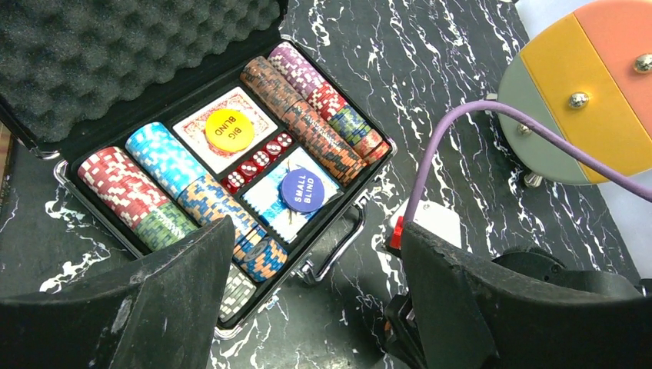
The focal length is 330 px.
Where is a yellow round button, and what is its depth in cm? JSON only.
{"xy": [229, 127], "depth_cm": 34.1}
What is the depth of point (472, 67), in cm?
61.4
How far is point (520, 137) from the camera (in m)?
0.52
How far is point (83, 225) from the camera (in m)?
0.29
